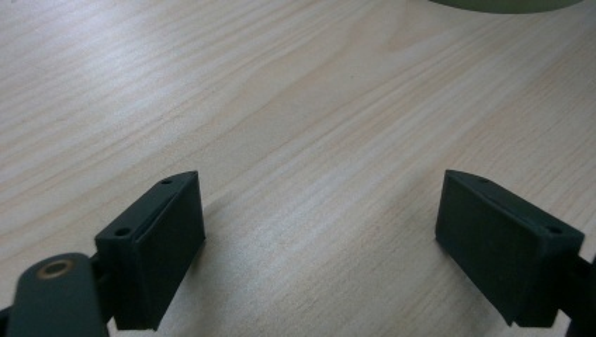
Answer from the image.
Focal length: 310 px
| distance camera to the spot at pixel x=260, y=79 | 13.7 centimetres |
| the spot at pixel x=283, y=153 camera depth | 11.9 centimetres |
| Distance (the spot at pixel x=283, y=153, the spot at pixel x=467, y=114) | 8.1 centimetres |
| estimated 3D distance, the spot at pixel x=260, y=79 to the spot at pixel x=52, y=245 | 9.9 centimetres |
